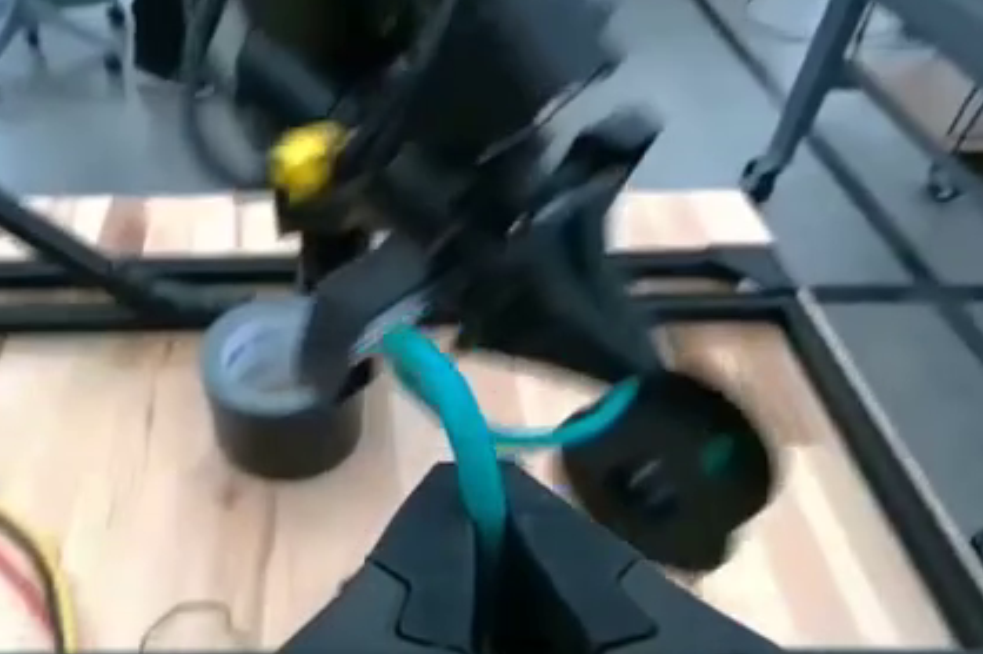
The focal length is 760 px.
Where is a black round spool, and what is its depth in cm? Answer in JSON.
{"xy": [671, 476], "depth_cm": 24.6}
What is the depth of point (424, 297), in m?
0.25
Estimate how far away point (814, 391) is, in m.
0.58
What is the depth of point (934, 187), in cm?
225.5
